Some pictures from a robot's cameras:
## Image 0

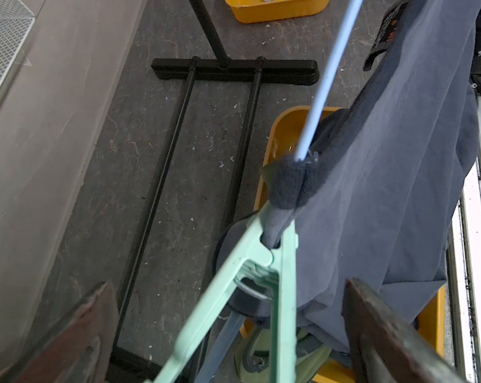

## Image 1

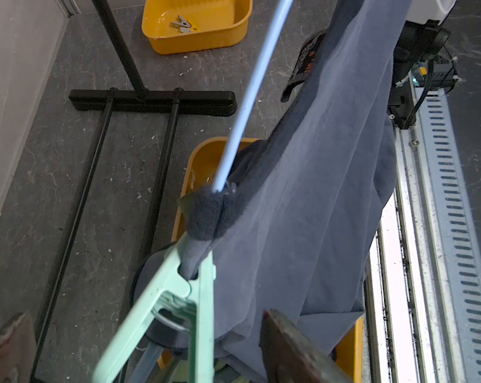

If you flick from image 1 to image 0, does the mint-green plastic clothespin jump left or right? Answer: Right
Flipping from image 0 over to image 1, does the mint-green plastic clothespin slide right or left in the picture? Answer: Left
